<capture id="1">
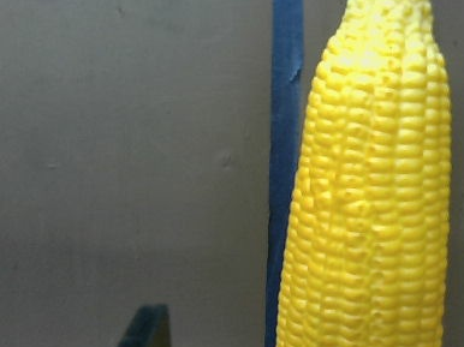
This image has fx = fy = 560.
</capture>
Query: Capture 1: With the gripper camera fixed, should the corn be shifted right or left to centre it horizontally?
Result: left
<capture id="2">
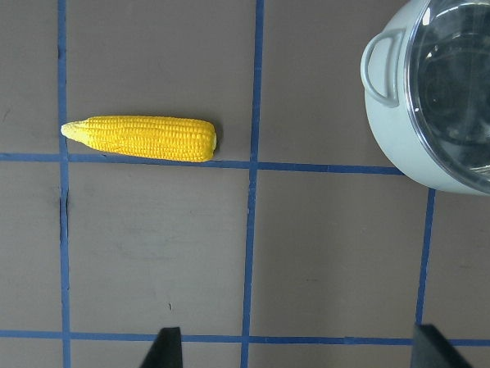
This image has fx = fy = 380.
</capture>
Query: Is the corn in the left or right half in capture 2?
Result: left
